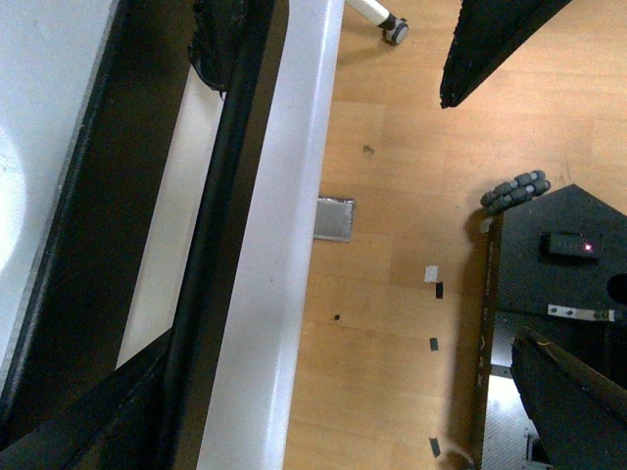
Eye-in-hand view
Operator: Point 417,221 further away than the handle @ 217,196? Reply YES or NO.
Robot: YES
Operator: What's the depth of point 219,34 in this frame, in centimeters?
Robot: 10.0
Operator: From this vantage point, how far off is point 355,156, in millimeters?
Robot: 1017
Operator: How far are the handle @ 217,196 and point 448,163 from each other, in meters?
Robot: 0.978
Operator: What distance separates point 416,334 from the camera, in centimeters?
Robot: 91.9
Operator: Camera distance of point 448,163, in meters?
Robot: 0.975
